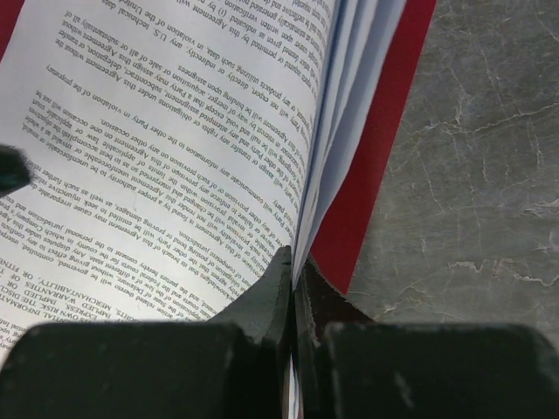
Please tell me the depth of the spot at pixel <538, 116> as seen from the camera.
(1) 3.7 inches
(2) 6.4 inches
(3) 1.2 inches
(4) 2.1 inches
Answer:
2
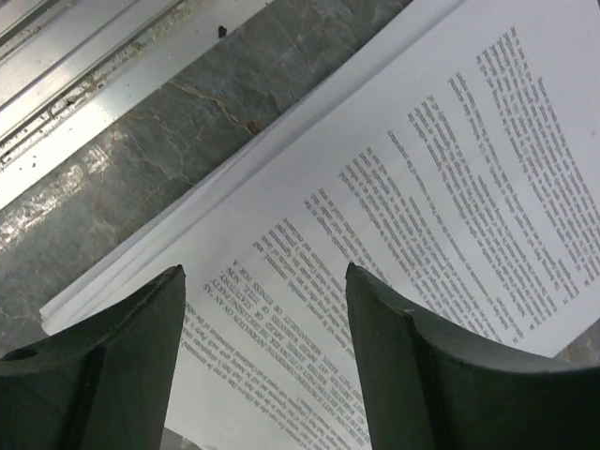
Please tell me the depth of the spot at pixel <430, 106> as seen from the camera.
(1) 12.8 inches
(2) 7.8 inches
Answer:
2
